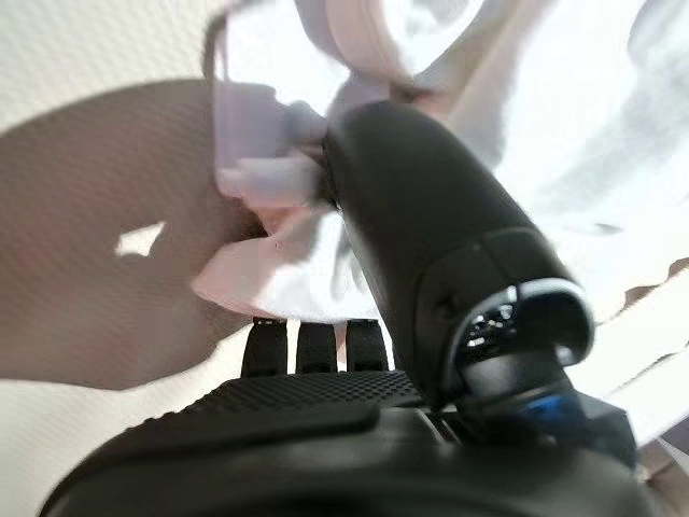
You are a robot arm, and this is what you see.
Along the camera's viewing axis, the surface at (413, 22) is 10.4 cm out.
